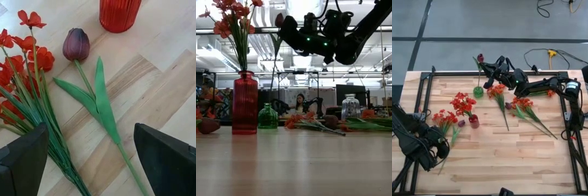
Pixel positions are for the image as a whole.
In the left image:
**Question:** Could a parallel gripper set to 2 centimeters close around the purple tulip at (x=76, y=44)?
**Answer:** nope

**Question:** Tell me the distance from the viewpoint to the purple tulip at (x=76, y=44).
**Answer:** approximately 22.1 centimeters

